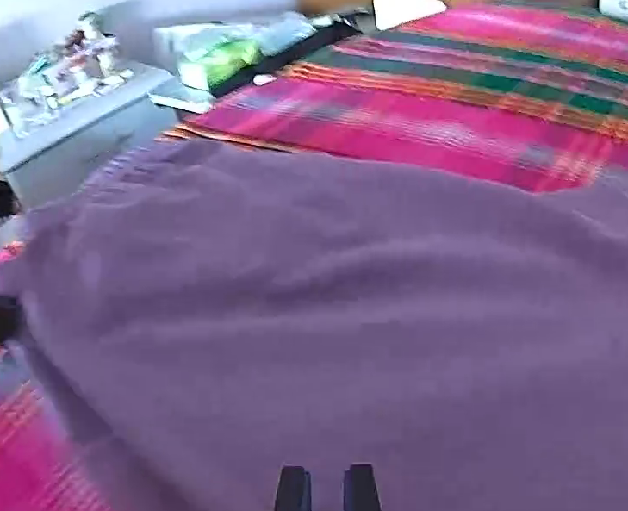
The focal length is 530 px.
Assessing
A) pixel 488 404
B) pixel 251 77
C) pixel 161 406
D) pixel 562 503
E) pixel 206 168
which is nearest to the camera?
pixel 562 503

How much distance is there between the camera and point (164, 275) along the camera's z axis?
243mm

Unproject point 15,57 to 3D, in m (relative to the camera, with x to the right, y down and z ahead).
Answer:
(-0.807, -0.576, 1.216)

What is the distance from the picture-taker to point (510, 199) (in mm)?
227

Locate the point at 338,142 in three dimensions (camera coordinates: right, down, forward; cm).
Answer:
(1.6, -7.6, 34.9)

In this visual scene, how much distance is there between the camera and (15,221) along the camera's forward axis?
0.997 metres

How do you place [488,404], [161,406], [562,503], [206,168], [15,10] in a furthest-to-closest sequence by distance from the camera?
[15,10]
[206,168]
[161,406]
[488,404]
[562,503]

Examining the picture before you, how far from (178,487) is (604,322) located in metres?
0.163

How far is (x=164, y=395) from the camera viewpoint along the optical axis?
19.4 centimetres

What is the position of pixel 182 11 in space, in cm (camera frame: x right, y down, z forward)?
(-39.6, -75.2, 145.3)

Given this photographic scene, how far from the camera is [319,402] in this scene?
0.176m

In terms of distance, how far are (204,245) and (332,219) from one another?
0.062 m

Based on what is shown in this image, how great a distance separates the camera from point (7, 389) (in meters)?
0.230

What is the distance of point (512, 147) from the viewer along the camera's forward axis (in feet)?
1.008

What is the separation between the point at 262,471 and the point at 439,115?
0.921 feet

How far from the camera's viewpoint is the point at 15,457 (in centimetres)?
19.5

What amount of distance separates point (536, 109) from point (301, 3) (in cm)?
150.8

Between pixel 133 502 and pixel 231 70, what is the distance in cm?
84.6

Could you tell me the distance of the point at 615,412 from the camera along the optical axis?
144 mm

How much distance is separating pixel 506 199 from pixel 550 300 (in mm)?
59

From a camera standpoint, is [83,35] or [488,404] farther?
[83,35]

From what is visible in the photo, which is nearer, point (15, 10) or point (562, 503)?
point (562, 503)

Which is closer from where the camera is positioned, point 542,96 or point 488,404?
point 488,404
